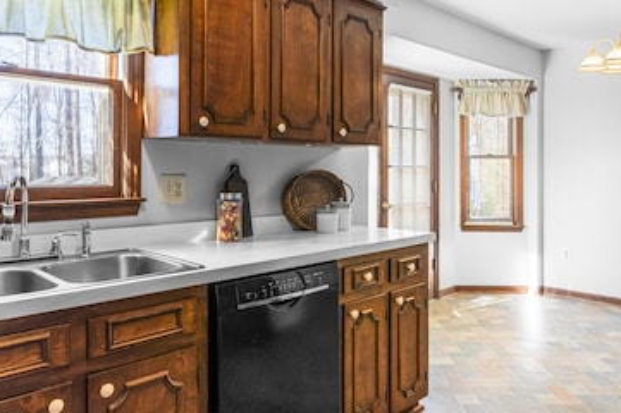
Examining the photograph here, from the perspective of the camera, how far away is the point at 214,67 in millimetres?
2268

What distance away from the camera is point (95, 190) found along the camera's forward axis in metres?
2.32

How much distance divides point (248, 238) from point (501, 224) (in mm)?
3661

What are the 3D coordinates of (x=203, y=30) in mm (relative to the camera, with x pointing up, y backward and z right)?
(712, -2222, -429)

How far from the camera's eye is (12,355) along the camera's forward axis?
1454mm

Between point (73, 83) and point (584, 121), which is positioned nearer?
point (73, 83)

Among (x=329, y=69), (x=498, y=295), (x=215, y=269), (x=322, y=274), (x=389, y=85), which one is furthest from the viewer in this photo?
(x=498, y=295)

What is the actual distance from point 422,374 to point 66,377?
1845 mm

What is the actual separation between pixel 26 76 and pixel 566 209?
495cm

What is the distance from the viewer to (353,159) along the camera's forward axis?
3386 mm

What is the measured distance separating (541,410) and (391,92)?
2.80 meters

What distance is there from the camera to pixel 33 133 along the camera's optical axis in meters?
2.21

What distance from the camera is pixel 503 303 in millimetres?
5199

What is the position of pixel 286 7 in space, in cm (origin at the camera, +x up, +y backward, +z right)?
(91, -252, -11)

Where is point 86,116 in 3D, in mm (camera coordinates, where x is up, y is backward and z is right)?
(383, -2349, -942)

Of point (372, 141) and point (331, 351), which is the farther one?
point (372, 141)

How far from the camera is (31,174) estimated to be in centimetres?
220

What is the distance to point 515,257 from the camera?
18.4 ft

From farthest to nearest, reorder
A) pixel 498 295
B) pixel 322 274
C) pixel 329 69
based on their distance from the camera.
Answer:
pixel 498 295, pixel 329 69, pixel 322 274

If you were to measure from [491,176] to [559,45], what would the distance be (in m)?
1.42

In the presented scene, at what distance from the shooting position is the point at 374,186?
443cm

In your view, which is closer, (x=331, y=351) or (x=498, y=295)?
(x=331, y=351)

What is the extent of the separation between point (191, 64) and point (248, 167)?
764 millimetres
